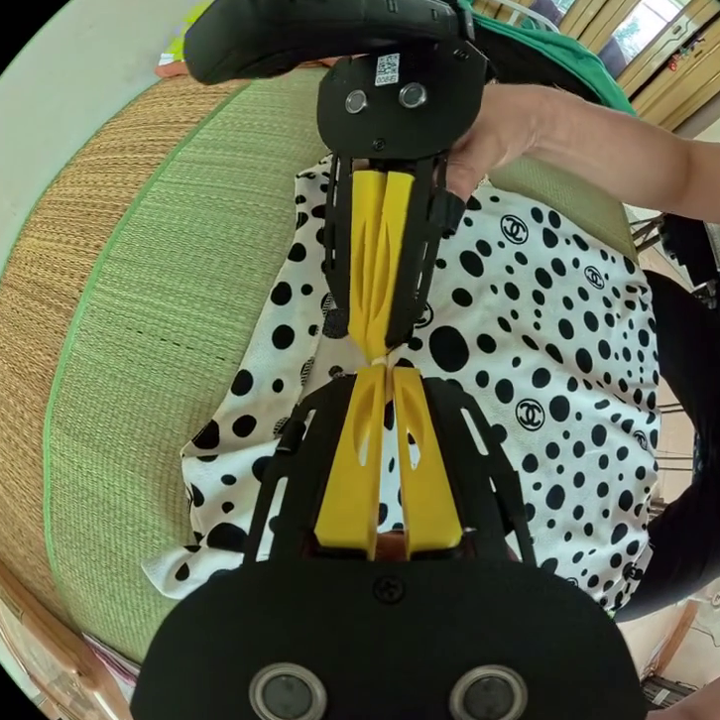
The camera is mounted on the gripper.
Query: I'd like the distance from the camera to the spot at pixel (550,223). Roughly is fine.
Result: I'd say 25 centimeters.
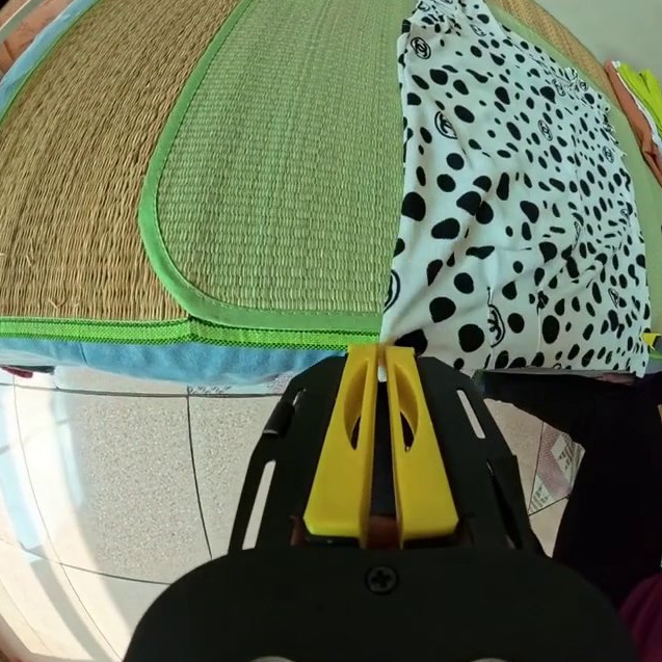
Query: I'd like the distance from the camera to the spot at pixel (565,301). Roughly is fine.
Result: I'd say 24 centimeters.
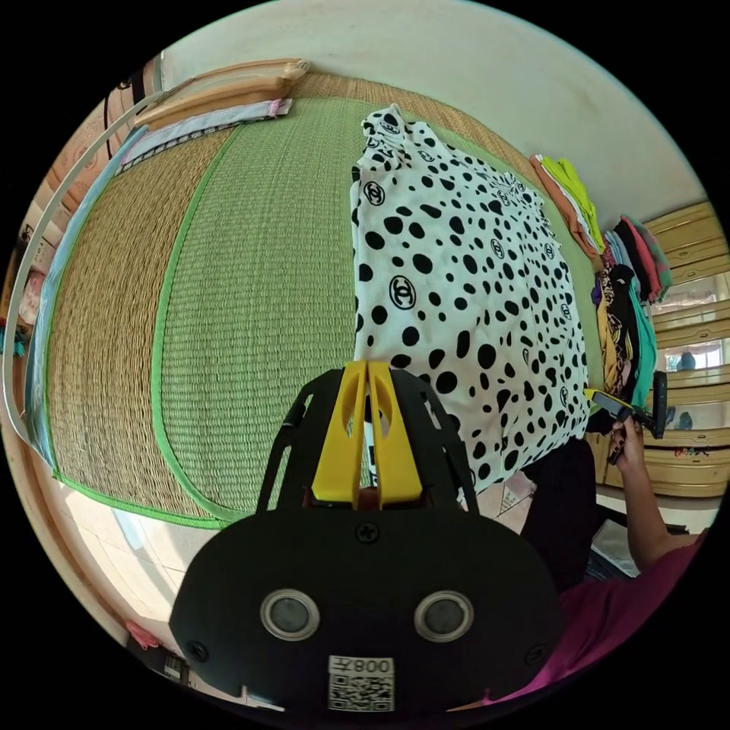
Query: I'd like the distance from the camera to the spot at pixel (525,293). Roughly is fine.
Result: I'd say 27 centimeters.
